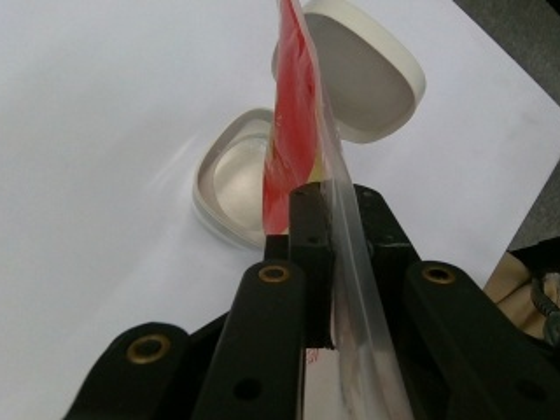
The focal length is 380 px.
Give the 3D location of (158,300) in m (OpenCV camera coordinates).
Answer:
(-0.094, 0.070, 0.296)

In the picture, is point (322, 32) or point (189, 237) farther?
point (189, 237)

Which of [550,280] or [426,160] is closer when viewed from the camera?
[426,160]

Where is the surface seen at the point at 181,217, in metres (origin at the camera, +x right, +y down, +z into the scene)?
(-0.078, 0.006, 0.306)

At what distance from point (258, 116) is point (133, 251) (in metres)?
0.148

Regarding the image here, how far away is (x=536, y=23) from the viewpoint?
1.226 meters

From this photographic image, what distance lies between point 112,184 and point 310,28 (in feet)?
0.655

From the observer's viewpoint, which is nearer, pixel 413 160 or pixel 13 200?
pixel 13 200

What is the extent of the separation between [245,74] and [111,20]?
11.5 cm

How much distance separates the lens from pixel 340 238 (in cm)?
8.7

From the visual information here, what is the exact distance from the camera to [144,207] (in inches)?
11.84

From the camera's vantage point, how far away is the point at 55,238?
284 millimetres

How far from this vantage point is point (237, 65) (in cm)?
32.9

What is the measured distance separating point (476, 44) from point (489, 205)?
169 mm

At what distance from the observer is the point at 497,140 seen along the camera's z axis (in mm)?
381

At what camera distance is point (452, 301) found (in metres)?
0.065

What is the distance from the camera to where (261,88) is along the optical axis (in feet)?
1.088

